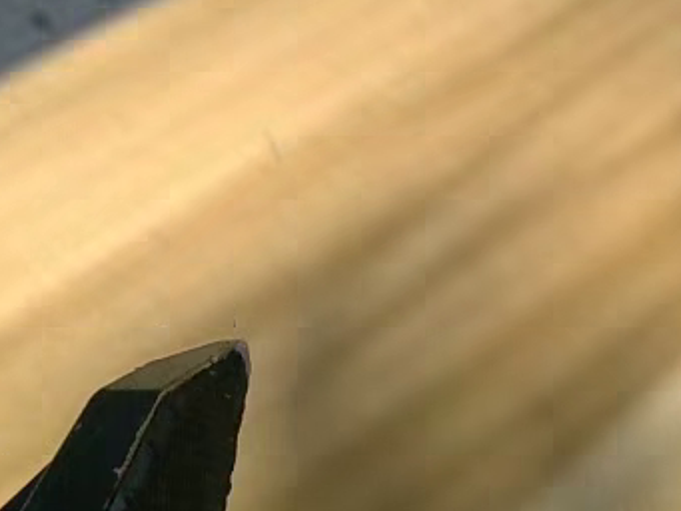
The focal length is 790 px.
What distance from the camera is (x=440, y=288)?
0.691 feet

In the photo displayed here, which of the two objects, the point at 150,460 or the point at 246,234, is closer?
the point at 150,460

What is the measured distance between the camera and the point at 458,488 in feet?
0.577

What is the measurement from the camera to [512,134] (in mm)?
240

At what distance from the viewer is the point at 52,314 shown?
0.742 feet

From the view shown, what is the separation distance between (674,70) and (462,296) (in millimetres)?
110

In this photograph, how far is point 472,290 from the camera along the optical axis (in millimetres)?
208

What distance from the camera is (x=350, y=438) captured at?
18.9 centimetres

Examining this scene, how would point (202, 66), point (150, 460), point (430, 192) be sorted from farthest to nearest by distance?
point (202, 66), point (430, 192), point (150, 460)

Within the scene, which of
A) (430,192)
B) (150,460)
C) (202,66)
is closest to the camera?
(150,460)

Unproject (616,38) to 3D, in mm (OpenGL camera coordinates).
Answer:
(93, 73, -260)

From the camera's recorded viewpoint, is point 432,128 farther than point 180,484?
Yes

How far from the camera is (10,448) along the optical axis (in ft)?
0.661

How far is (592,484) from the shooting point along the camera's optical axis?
170 millimetres

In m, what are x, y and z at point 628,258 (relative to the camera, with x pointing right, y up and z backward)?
(0.077, -0.001, -0.206)

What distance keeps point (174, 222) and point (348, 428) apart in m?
0.088

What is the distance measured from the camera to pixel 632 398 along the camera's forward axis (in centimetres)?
18.1

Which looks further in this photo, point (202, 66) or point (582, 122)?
point (202, 66)

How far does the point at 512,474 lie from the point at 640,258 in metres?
0.071

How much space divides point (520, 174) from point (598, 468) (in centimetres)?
9.3

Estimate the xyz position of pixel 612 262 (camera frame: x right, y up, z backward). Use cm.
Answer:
(7.3, -0.2, -20.6)

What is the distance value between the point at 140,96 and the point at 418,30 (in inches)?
3.87

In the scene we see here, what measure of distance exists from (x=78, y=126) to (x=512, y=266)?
0.154m
